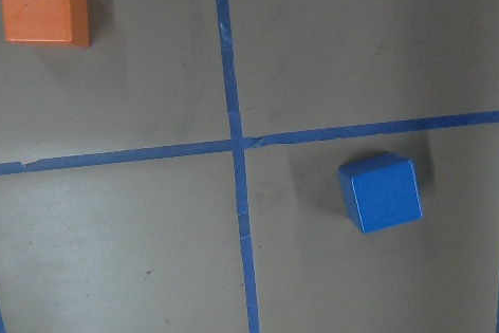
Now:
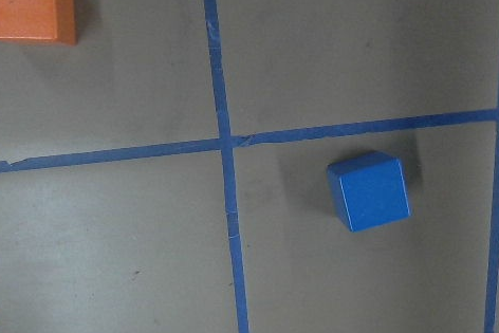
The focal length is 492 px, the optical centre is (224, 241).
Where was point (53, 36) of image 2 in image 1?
[67, 38]
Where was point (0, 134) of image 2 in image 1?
[14, 135]
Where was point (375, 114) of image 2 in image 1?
[387, 115]
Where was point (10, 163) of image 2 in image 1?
[23, 164]
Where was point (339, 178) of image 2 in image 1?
[351, 179]
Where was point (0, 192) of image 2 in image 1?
[14, 193]
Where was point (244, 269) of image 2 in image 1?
[255, 269]
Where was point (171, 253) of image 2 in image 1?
[183, 253]
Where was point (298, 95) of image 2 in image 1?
[310, 96]
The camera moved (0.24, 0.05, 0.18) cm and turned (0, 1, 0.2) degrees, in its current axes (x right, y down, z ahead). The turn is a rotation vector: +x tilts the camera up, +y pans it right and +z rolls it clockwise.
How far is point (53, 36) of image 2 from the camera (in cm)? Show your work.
Same point in image 1: (67, 38)
Lens distortion: small
Without the rotation = (67, 38) rotated by (0, -1, -0.2) degrees = (57, 37)
Parallax in x = 57 - 53 = 4 px, too small to triangulate
Estimated depth: about 35.1 cm
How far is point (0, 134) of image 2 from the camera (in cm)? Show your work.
Same point in image 1: (14, 135)
Lens distortion: small
Without the rotation = (14, 135) rotated by (0, -1, -0.2) degrees = (3, 135)
Parallax in x = 3 - 0 = 3 px, too small to triangulate
Estimated depth: about 41.8 cm
